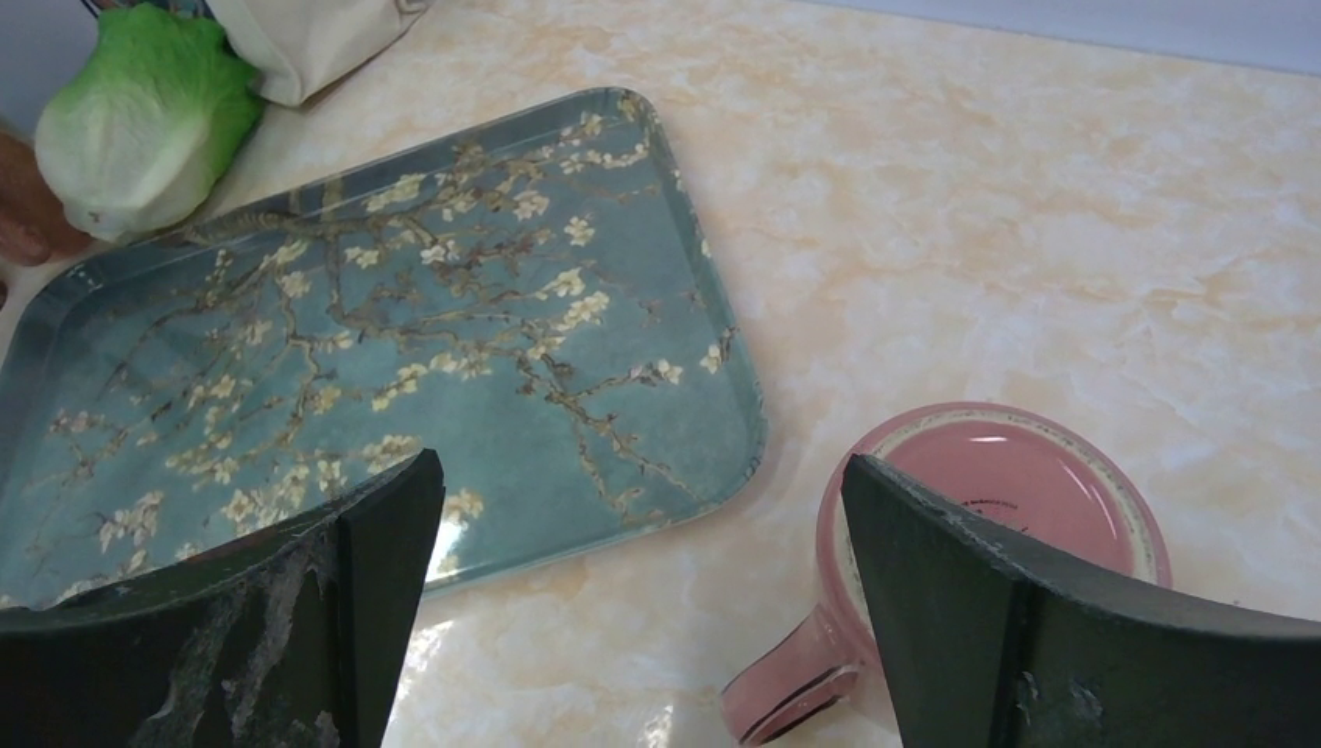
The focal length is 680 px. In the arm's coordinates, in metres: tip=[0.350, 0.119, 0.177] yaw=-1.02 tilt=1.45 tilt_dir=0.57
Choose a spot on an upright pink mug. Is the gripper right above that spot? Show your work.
Upright pink mug: at (997, 491)
Where the gripper would land: (720, 636)
Offset right in the picture ≈ 0.086 m
Offset up in the picture ≈ 0.007 m
Picture right, in the arm's axes = (cos(yaw), sin(yaw)) = (cos(-1.02), sin(-1.02)) = (0.523, -0.852)
Picture up, in the arm's axes = (-sin(yaw), cos(yaw)) = (0.852, 0.523)
Move = offset right × picture right + offset up × picture up = 0.086 × (0.523, -0.852) + 0.007 × (0.852, 0.523) = (0.051, -0.070) m
Target = tip + move = (0.350, 0.119) + (0.051, -0.070) = (0.401, 0.049) m
Distance to move = √(0.051² + (-0.070)²) = 0.087 m
Lined up (within 0.02 m)? 0.087 ≥ 0.02, so no
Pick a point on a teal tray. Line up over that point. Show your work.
Teal tray: at (390, 359)
Where the gripper would land: (720, 636)
Offset right in the picture ≈ -0.178 m
Offset up in the picture ≈ 0.155 m
Picture right, in the arm's axes = (cos(yaw), sin(yaw)) = (cos(-1.02), sin(-1.02)) = (0.523, -0.852)
Picture up, in the arm's axes = (-sin(yaw), cos(yaw)) = (0.852, 0.523)
Move = offset right × picture right + offset up × picture up = -0.178 × (0.523, -0.852) + 0.155 × (0.852, 0.523) = (0.039, 0.233) m
Target = tip + move = (0.350, 0.119) + (0.039, 0.233) = (0.389, 0.352) m
Distance to move = √(0.039² + 0.233²) = 0.236 m
Lined up already (within 0.02 m)? 0.236 ≥ 0.02, so no
